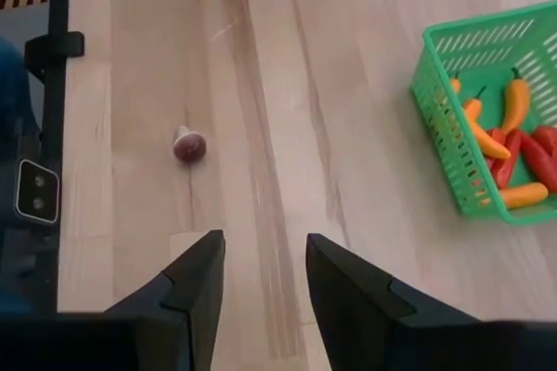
How much jaw opening does the red-capped toy mushroom at (x=190, y=145) require?
Options: 0.5 inches | 1.1 inches
1.1 inches

How far is the red-capped toy mushroom at (x=190, y=145) from me, looking through this camera?
Options: 10.4 inches | 42.1 inches | 20.9 inches
10.4 inches

